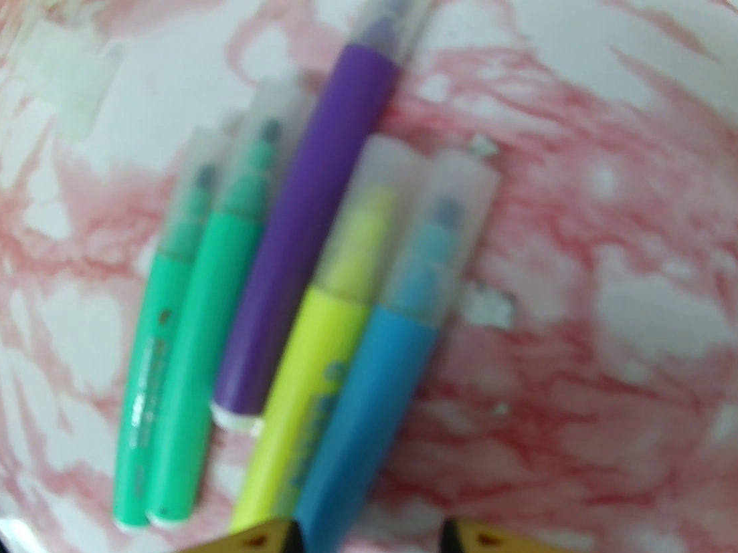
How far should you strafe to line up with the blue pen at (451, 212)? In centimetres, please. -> It's 1.4 cm right.
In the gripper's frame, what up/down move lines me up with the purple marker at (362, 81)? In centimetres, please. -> It's 9.2 cm up in the gripper's frame.
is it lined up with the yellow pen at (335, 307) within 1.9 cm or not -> nope
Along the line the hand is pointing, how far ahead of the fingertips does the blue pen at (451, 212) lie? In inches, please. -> Something like 1.3 in.
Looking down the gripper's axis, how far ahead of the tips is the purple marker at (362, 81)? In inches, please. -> Something like 1.9 in.
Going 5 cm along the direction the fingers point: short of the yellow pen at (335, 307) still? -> nope
